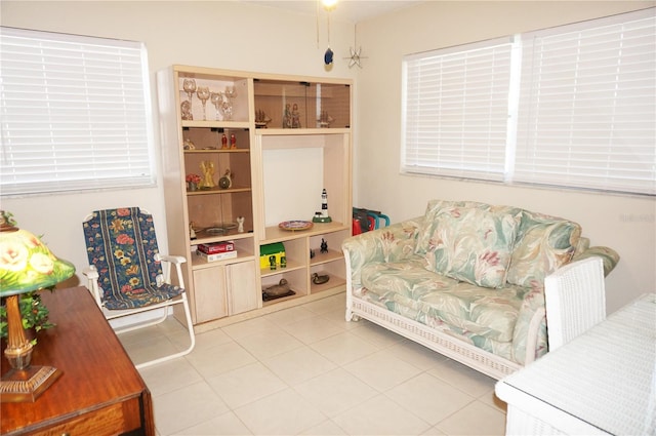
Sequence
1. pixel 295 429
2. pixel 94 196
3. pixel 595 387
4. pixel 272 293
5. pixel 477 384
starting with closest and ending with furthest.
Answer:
pixel 595 387 → pixel 295 429 → pixel 477 384 → pixel 94 196 → pixel 272 293

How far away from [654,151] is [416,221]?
1705 mm

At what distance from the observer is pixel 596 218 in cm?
289

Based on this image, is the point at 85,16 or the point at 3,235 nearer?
the point at 3,235

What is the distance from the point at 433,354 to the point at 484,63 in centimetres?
222

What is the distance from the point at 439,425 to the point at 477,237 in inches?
51.4

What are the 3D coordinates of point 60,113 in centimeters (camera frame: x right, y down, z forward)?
(-185, -72, 306)

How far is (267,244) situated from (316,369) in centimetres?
138

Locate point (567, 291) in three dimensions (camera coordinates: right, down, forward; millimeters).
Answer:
(871, 269, 1612)

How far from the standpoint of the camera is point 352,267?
11.2 feet

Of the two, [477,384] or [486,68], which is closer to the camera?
[477,384]

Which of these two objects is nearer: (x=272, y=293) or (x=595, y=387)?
(x=595, y=387)

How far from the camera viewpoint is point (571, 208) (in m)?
3.00

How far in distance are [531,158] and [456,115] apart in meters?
0.75

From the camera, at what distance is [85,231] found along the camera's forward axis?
3104 mm

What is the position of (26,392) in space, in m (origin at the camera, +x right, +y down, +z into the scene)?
(-0.90, 0.52, 1.32)

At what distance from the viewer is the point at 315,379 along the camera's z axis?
2.74 m

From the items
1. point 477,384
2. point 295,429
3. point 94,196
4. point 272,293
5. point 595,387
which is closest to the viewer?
point 595,387

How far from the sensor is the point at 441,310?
2.79 m

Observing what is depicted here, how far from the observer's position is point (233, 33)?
3713mm

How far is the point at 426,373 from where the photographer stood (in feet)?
9.16

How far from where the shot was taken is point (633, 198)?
8.88 ft

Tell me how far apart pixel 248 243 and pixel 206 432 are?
5.47 ft
